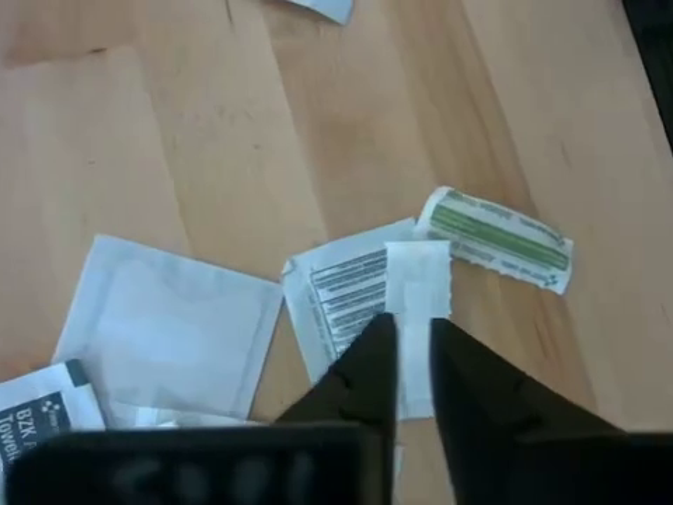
Someone wants to drag the green-striped strip to the barcode. Do they drag it right or left in the picture?
Answer: left
Reply with right or left: which side of the plain white packet is the green-striped strip on in the image?
Answer: right
Is advancing the gripper 10 cm too little to take its fingertips up to the green-striped strip?
Answer: nope
Would moving the gripper ahead by 2 cm carry its fingertips past the plain white packet?
Answer: nope
